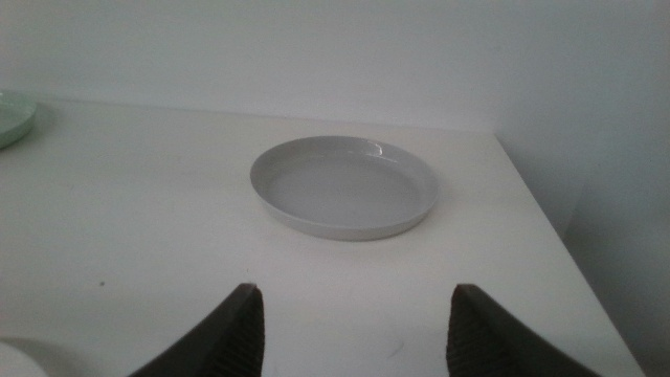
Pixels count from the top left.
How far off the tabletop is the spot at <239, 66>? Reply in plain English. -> It's 60 mm up.
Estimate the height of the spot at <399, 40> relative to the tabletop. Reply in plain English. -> Its height is 112 mm.
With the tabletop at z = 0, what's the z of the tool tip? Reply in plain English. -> The drop is 158 mm.
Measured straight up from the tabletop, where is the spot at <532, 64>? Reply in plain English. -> It's 97 mm up.
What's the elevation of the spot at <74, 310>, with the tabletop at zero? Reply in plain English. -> It's 0 mm up.
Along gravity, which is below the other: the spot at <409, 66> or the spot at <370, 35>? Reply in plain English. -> It's the spot at <409, 66>.
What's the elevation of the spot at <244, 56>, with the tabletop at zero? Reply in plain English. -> It's 75 mm up.
